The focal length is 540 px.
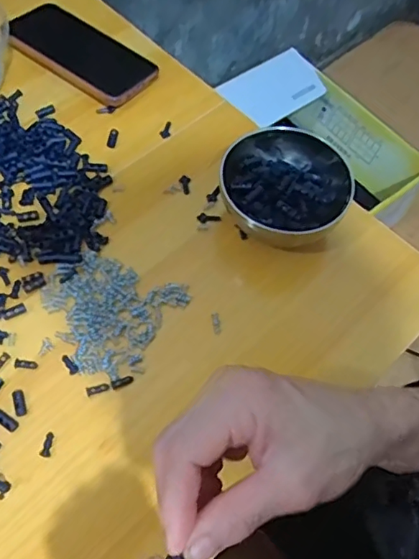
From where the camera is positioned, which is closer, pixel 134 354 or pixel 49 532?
pixel 49 532

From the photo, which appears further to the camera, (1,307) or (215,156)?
(215,156)

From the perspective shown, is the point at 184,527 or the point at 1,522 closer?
the point at 184,527

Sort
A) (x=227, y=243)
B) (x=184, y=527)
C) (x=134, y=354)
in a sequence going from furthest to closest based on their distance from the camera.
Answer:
(x=227, y=243)
(x=134, y=354)
(x=184, y=527)

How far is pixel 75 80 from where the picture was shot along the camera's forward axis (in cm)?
55.7

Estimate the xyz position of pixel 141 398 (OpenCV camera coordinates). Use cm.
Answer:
(-5.1, 9.1, 40.8)

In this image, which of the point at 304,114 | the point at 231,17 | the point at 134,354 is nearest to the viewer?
the point at 134,354

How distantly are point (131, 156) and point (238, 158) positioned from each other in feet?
0.35

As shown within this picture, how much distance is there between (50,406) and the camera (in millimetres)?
402

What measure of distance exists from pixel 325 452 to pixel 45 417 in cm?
23.7

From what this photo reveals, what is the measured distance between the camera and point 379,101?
4.184 ft

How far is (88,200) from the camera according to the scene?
0.49 metres

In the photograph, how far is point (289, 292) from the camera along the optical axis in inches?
17.67

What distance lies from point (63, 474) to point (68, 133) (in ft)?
1.04

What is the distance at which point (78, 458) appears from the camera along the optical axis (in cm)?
38.7

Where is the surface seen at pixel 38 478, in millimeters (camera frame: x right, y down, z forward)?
(-121, 141, 380)

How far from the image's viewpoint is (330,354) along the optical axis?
42.8 cm

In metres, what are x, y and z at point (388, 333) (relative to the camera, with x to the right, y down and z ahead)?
(0.146, 0.044, 0.435)

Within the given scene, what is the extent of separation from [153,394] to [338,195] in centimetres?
23.3

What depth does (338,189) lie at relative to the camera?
476 millimetres

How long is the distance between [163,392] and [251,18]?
88.6cm

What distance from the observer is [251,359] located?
42.8cm

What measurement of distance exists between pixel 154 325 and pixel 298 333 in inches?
4.58
